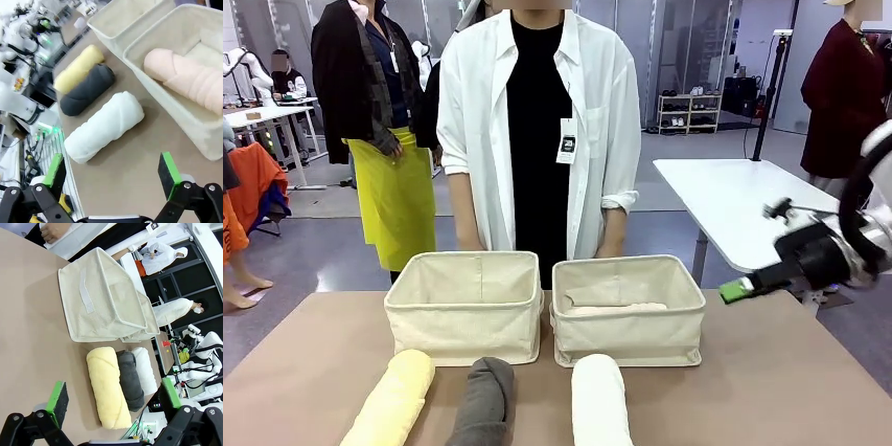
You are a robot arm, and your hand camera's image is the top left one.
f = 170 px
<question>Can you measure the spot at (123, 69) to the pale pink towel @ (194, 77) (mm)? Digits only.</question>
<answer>293</answer>
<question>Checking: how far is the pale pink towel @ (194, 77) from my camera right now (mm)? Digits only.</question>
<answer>279</answer>
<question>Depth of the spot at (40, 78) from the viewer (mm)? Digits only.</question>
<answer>1812</answer>
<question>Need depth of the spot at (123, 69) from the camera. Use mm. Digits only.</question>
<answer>539</answer>
